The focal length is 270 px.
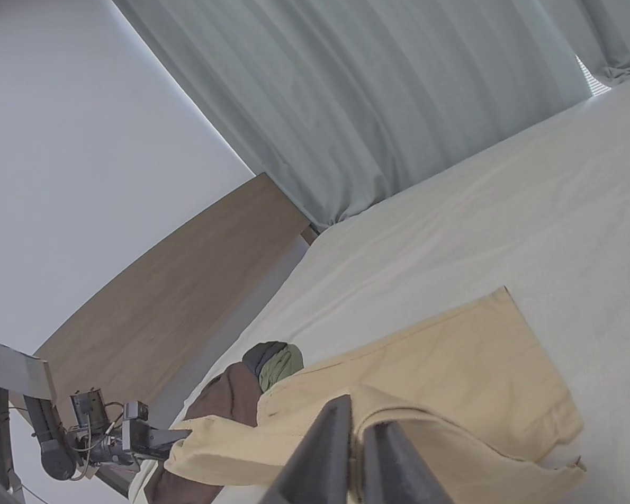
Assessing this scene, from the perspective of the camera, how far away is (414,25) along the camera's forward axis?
2.525ft

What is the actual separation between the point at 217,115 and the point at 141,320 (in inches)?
42.57

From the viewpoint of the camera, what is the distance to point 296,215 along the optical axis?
5.006 ft

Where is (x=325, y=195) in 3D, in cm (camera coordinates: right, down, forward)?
(5.1, -29.4, 142.4)

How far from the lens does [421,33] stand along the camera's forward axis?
0.78 metres

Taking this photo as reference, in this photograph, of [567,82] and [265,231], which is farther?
[265,231]

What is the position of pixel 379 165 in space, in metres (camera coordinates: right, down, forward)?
(0.285, -0.391, 1.180)

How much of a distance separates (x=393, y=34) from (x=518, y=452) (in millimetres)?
1191

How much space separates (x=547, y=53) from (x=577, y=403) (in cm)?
106.4

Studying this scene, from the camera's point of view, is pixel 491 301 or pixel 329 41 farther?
pixel 329 41

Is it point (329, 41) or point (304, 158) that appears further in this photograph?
point (304, 158)

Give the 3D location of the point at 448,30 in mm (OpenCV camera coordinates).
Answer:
(438, -781, 728)

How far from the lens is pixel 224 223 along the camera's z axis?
4.128ft

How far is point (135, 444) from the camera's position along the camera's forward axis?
0.33 m

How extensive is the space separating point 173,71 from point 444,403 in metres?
1.86

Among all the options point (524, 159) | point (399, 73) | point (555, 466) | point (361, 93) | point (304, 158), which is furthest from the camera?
point (304, 158)

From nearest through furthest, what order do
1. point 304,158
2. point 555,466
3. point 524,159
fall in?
point 555,466
point 524,159
point 304,158

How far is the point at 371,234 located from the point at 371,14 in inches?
32.95

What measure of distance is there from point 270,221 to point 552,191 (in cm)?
121.8

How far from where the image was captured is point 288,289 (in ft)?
3.58

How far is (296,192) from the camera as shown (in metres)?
1.49

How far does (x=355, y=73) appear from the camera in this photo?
1.01 meters

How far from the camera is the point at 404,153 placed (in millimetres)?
1102
